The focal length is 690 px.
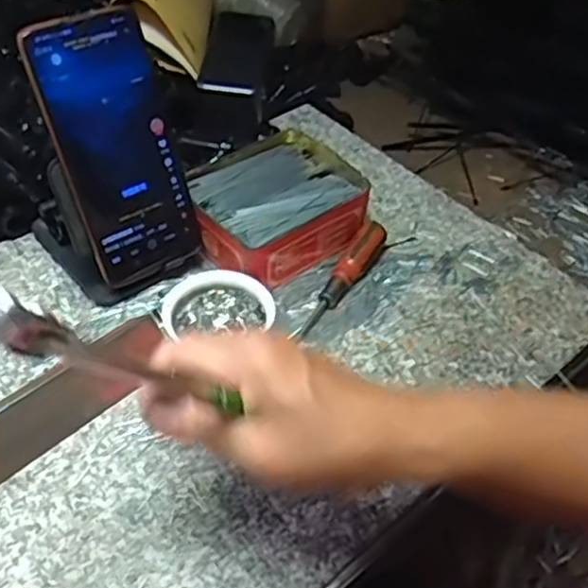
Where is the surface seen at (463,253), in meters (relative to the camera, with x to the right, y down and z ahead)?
(0.136, -0.032, 0.553)

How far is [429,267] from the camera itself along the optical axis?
0.539m

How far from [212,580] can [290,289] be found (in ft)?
0.731

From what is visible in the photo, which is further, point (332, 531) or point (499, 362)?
point (499, 362)

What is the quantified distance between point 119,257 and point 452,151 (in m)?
0.365

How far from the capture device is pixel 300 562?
14.66 inches

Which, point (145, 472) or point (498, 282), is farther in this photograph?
point (498, 282)

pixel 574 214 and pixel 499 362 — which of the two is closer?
pixel 499 362

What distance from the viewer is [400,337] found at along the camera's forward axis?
48.9cm

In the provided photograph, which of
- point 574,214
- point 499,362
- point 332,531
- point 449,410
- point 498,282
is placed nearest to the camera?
point 449,410

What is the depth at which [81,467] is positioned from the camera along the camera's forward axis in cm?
40.9

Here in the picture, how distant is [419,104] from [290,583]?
21.75 inches

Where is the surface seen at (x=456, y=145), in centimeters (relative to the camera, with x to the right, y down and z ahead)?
(16.2, -14.8, 69.4)

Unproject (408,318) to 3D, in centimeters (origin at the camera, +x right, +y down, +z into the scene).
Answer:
(8.4, 1.8, 50.2)

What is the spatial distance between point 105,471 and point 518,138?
51.0 centimetres

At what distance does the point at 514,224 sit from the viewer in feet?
2.035

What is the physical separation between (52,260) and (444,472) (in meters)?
0.353

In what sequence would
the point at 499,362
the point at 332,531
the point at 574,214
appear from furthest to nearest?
the point at 574,214 > the point at 499,362 > the point at 332,531

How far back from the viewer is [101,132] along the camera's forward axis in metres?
0.451

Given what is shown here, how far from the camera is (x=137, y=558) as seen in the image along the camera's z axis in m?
0.371

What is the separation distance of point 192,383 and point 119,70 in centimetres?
24.5

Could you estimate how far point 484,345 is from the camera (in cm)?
48.8

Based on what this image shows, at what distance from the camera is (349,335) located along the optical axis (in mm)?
488
